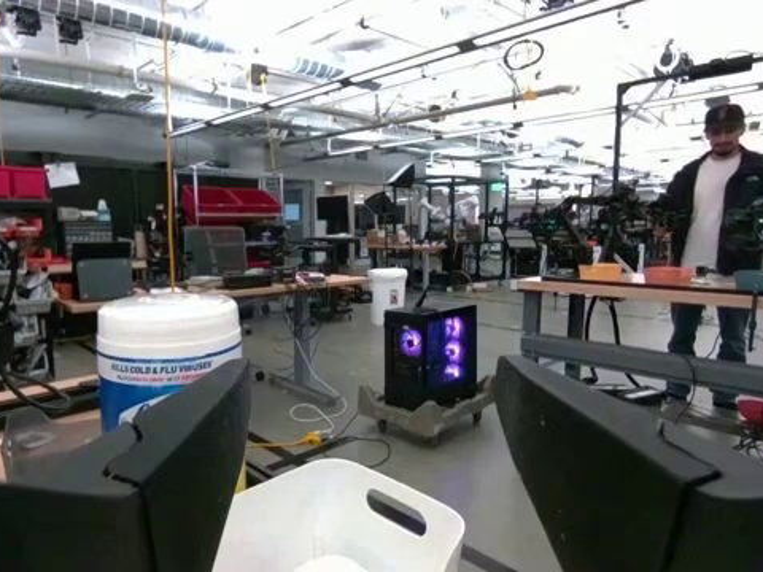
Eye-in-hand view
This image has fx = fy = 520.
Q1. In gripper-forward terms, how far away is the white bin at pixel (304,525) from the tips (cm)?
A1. 20.3 centimetres

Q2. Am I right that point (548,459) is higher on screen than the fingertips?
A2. No

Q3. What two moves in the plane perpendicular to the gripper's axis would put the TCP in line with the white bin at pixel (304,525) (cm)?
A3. Left: 2.4 centimetres, down: 24.7 centimetres

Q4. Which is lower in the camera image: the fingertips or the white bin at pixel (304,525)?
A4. The white bin at pixel (304,525)

